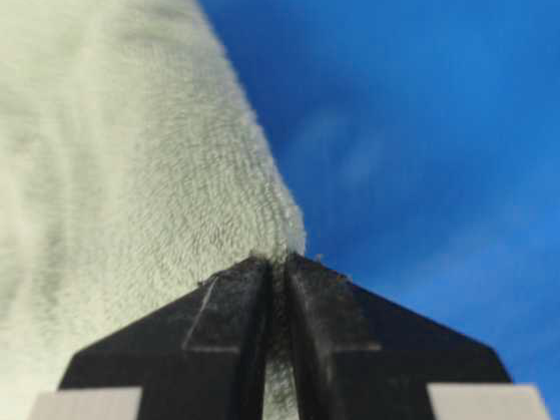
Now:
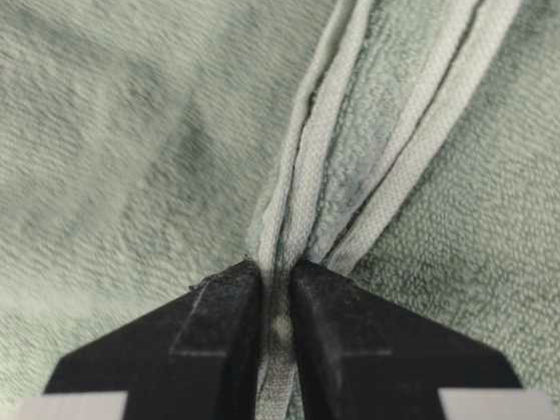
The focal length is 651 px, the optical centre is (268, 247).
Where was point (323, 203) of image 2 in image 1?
out of view
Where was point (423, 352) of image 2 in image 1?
on the gripper
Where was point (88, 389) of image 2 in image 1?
on the gripper
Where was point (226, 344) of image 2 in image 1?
on the gripper
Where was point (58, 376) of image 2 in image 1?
on the gripper
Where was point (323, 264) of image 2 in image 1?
moved
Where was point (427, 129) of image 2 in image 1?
out of view
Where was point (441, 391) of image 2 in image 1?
on the gripper
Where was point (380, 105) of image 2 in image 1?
out of view
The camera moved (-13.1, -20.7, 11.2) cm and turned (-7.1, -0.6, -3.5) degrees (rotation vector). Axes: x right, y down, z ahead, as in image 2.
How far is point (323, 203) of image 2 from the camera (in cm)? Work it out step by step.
Match in image 1: out of view, so can't triangulate
Estimated depth ≈ 15.0 cm
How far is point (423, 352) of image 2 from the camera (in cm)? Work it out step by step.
Match in image 1: it moves with the camera, so can't triangulate
Estimated depth ≈ 9.0 cm
